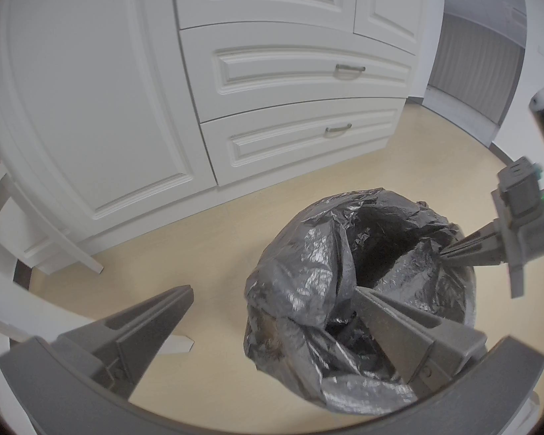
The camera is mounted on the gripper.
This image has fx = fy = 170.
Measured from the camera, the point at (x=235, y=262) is 40.9 centimetres away.
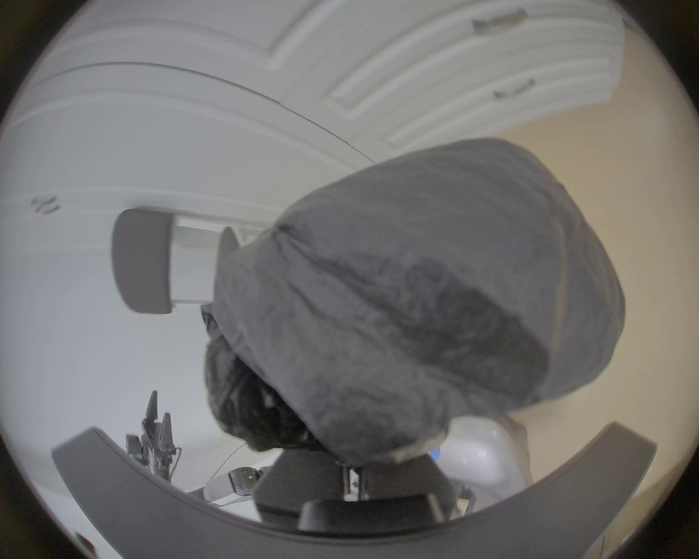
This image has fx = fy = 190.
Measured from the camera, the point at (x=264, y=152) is 35.6 centimetres away.
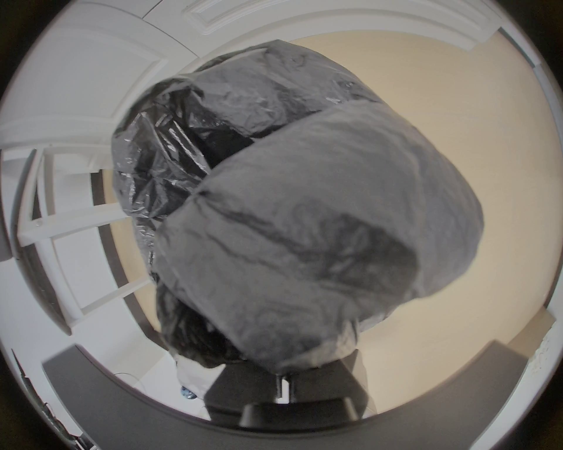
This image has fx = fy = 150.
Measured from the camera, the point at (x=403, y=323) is 31.2 centimetres away.
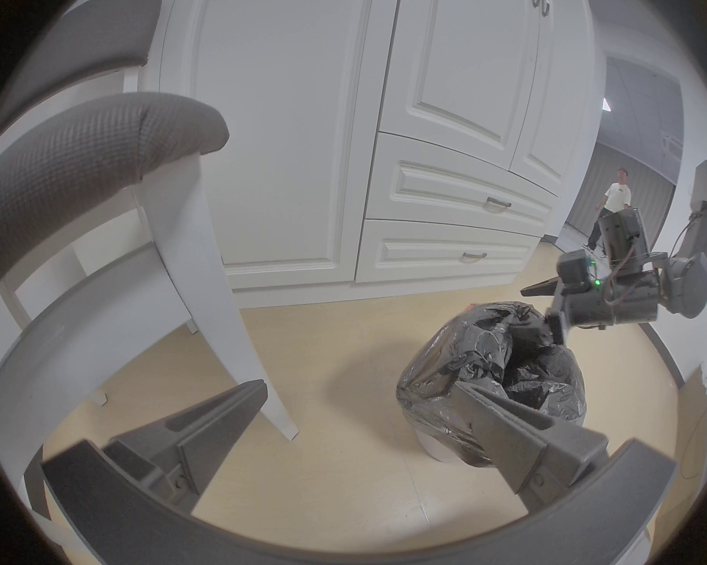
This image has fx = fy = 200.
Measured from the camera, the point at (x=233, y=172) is 30.7 centimetres away.
